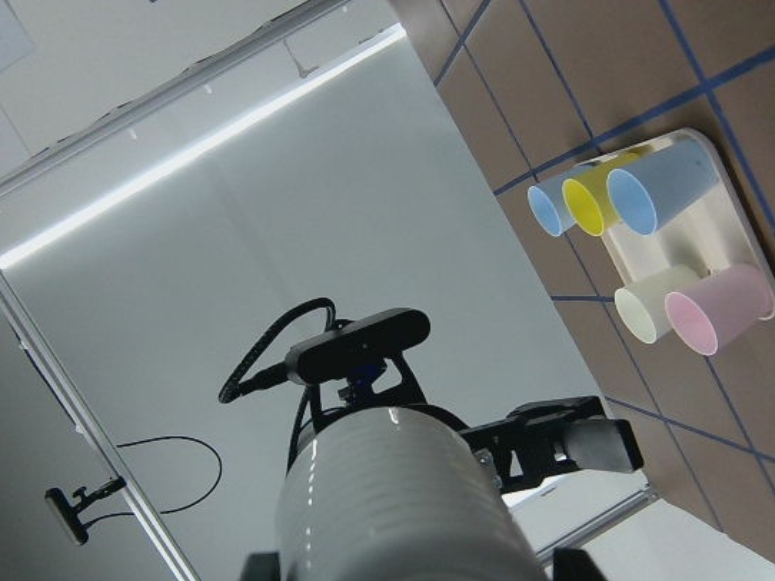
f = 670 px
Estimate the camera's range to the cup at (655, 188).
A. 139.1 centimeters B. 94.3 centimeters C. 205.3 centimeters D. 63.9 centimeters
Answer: D
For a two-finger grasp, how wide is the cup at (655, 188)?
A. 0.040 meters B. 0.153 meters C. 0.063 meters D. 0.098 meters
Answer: C
